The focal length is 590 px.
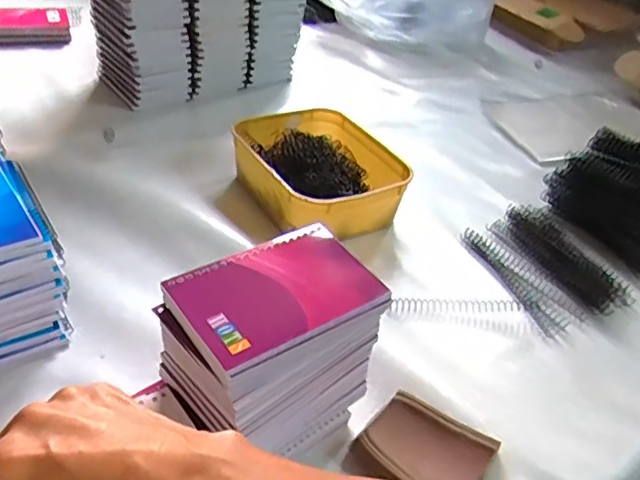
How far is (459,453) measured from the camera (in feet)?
1.484

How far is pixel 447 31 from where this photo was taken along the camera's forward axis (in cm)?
114.6

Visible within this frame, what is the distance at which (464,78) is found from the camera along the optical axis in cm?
113.4

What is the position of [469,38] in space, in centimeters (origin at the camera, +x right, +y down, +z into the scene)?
(28.6, -38.8, 115.6)

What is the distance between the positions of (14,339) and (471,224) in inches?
20.02

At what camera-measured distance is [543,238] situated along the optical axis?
2.307ft

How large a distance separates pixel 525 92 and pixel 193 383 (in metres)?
0.940

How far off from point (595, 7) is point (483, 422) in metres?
1.284

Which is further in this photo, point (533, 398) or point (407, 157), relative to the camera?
point (407, 157)

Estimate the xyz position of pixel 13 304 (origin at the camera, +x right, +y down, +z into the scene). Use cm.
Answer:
(-24.4, 5.2, 46.0)

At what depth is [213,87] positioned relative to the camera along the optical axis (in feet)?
3.036

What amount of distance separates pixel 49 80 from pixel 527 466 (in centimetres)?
85.7

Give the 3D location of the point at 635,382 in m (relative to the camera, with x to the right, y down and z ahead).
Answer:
(0.287, 0.130, 0.555)

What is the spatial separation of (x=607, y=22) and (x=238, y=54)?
2.846 feet

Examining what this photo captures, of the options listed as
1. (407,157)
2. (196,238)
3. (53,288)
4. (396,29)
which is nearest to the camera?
(53,288)

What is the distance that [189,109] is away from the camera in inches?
35.87

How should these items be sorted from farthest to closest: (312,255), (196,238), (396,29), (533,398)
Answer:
(396,29) → (196,238) → (533,398) → (312,255)

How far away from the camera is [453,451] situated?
453 mm

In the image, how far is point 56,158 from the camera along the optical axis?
0.703 metres

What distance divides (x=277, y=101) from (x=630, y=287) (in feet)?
1.995

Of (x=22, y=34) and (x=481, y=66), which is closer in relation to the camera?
(x=22, y=34)

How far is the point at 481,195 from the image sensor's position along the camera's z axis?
2.605ft

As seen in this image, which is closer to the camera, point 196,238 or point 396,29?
point 196,238
